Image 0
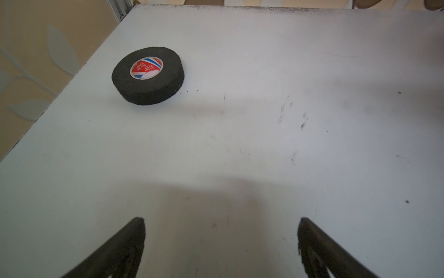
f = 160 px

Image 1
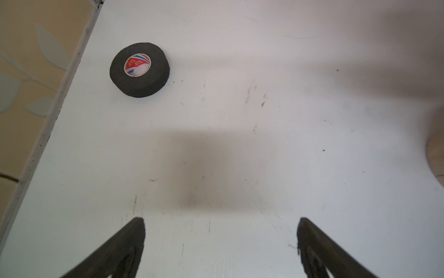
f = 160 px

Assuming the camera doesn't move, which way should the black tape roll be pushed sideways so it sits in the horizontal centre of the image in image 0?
right

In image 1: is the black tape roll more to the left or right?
left

